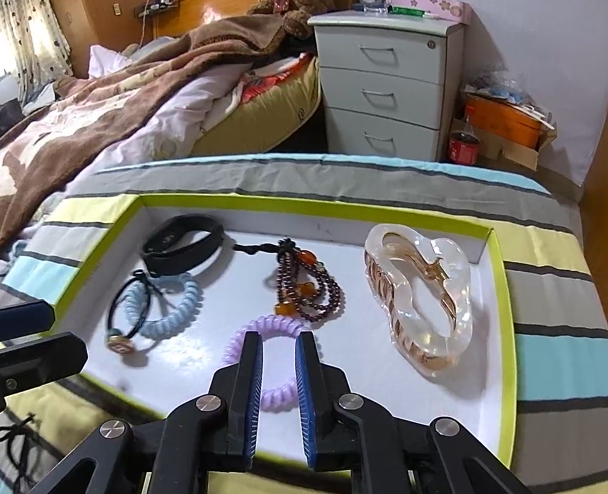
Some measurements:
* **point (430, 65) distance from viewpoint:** 26.7 inches
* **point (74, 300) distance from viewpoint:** 7.2 inches
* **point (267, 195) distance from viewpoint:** 10.8 inches
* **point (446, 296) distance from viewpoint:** 6.2 inches
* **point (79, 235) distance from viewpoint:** 10.6 inches
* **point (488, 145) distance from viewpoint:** 35.0 inches
